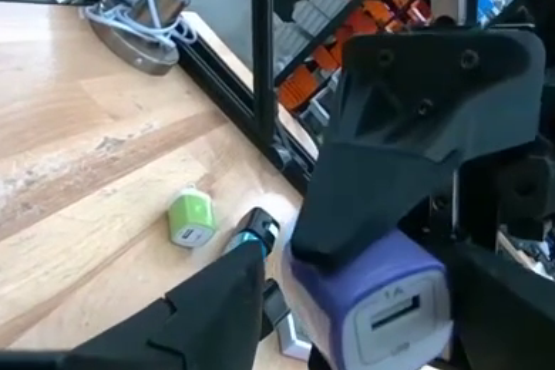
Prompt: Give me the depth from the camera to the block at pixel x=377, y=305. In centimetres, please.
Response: 9.4 cm, roughly.

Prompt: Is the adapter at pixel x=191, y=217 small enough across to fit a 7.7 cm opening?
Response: yes

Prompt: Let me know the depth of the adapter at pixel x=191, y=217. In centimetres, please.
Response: Roughly 34.4 cm.

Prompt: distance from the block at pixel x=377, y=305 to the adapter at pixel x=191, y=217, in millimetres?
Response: Estimated: 270 mm.

